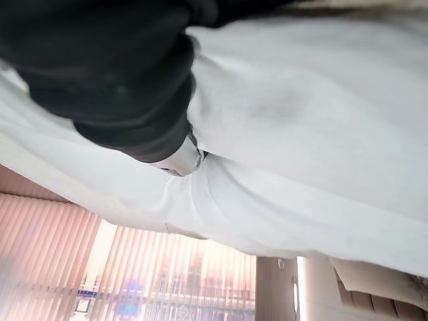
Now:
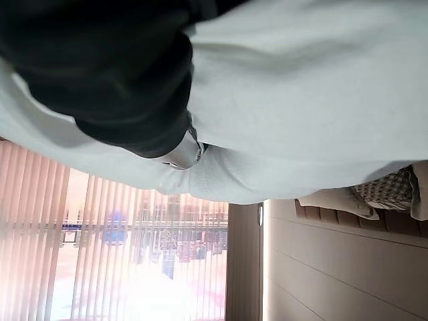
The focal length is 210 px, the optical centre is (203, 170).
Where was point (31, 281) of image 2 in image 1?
out of view
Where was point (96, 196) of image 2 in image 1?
[116, 261]
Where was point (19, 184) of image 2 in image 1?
[47, 243]
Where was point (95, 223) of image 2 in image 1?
[110, 291]
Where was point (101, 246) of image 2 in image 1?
[113, 319]
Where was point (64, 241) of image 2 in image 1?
[76, 309]
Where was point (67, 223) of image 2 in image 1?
[83, 289]
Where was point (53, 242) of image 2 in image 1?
[65, 310]
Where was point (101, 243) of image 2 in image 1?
[112, 317]
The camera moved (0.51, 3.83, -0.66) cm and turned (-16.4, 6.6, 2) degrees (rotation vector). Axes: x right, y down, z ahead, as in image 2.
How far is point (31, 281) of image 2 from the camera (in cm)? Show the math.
Match in image 1: out of view, so can't triangulate
Depth ≈ 162.1 cm
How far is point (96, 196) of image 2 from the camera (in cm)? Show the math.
Match in image 1: (116, 261)
Lens distortion: small
Corrected for the turn = (116, 261) rotated by (16.4, -6.6, -2) degrees = (97, 202)
Parallax in y = 202 - 196 = 6 px, too small to triangulate
Depth ≈ 180.6 cm
